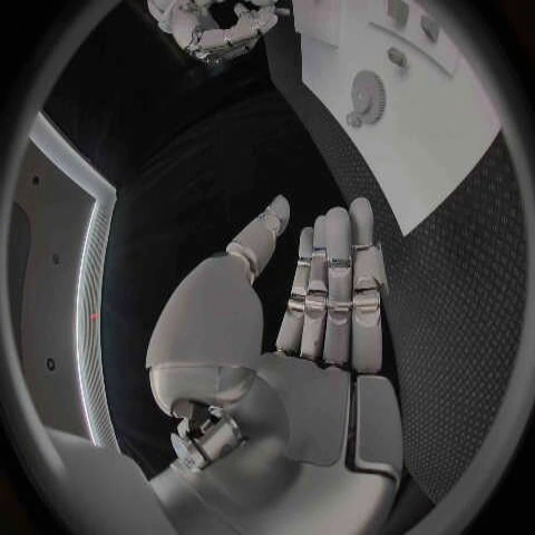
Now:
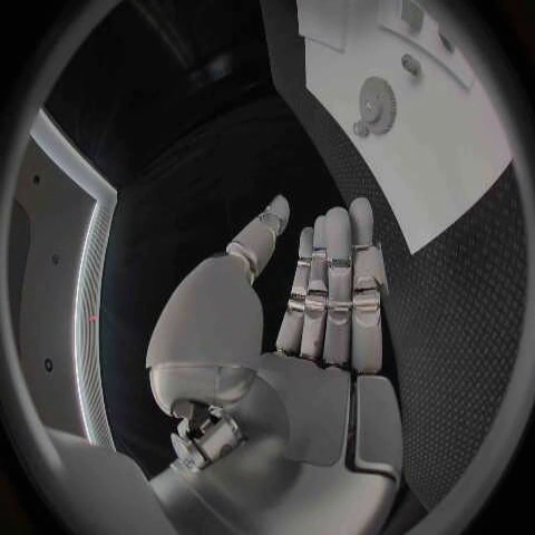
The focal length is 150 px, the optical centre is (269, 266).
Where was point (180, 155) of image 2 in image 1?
[179, 152]
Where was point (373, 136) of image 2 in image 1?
[365, 126]
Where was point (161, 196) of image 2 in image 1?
[161, 193]
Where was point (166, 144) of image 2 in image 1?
[165, 141]
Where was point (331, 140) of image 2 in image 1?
[327, 132]
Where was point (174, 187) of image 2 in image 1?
[174, 184]
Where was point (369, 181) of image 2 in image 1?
[363, 169]
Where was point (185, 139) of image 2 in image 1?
[184, 136]
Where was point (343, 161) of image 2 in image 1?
[339, 151]
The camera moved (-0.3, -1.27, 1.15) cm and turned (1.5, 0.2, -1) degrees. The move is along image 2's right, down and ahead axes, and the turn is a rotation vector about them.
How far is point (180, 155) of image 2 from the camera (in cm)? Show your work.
In image 1: (179, 152)
Lens distortion: too large to triangulate
Estimated depth ≈ 102.5 cm
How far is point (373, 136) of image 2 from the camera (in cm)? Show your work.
In image 1: (365, 126)
Lens distortion: too large to triangulate
Estimated depth ≈ 15.1 cm
